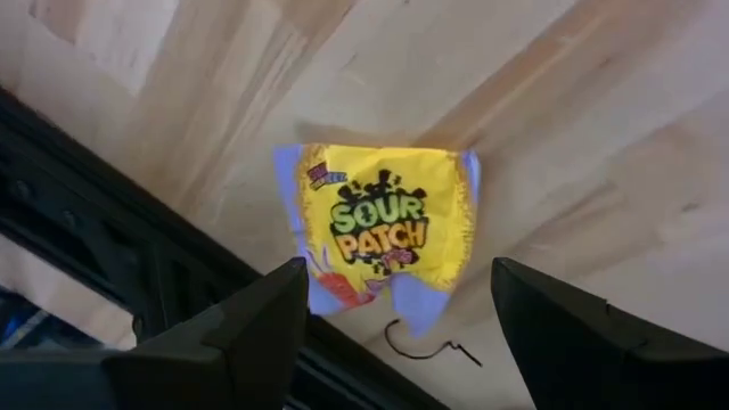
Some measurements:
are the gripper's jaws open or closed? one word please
open

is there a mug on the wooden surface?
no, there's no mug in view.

How far do I need to slide sideways to line up with the yellow Sour Patch packet at (x=382, y=232) (mm)? A rough figure will do.
left by 5

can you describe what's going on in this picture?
a small yellow sour patch candy packet is lying on a light wooden surface, with the dark jaws of a gripper at the bottom of the view. a black bar runs diagonally along the left side, and there's a thin, dark, curvy wire-like thing near the packet.

